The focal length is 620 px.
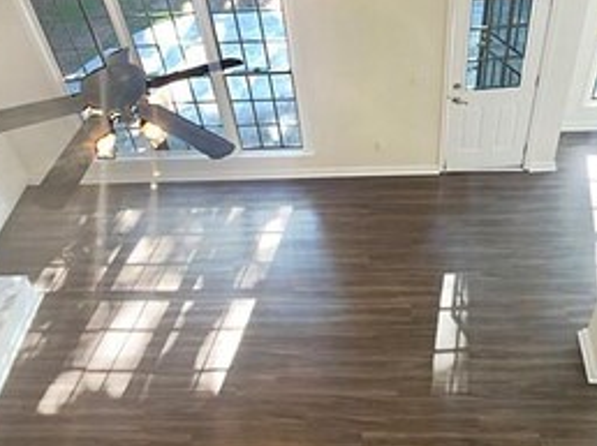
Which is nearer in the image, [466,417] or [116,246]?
[466,417]

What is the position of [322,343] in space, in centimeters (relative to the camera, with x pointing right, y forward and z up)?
(19, 439, -82)

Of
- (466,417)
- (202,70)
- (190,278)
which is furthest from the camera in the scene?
(190,278)

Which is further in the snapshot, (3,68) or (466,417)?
(3,68)

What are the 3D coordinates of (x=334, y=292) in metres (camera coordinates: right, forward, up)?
(0.29, 4.69, -0.50)

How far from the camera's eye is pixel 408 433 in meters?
3.87

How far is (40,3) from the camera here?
4.74 metres

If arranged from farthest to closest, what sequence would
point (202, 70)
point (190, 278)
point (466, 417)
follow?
point (190, 278), point (466, 417), point (202, 70)

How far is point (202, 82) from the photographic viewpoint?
17.1 ft

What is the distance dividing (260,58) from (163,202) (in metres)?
1.59

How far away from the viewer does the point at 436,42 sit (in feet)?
15.1

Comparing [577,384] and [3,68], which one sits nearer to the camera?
[577,384]

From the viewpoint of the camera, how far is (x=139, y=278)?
502 centimetres

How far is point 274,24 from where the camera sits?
4675 millimetres

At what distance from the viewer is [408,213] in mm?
5190

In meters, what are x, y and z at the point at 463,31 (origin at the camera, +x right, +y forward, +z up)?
(1.26, 4.54, 1.46)

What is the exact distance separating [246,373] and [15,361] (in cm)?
166

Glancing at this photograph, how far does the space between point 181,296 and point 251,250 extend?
0.66 m

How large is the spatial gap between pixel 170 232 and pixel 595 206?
139 inches

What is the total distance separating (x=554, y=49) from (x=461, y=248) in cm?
170

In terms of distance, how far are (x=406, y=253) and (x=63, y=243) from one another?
2.85 meters

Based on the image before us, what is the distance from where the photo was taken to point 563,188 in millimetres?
5148

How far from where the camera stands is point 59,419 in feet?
14.0
